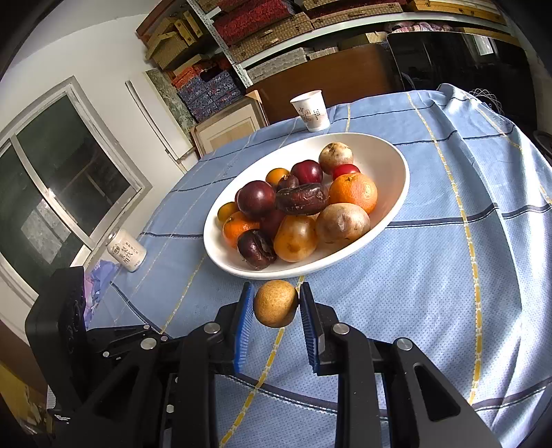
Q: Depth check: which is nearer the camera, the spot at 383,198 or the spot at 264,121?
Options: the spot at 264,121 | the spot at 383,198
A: the spot at 383,198
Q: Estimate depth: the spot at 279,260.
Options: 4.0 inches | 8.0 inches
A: 8.0 inches
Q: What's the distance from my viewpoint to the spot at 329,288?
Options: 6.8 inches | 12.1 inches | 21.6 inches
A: 6.8 inches
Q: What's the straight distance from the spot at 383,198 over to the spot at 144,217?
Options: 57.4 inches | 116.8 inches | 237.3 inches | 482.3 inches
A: 57.4 inches
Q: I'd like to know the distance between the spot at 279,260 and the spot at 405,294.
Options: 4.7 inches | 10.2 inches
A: 4.7 inches
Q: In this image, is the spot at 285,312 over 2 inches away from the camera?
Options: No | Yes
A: Yes
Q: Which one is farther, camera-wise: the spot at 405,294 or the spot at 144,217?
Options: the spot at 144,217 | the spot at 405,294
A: the spot at 144,217
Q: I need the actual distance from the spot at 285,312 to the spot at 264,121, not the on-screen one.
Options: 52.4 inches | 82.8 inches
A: 52.4 inches
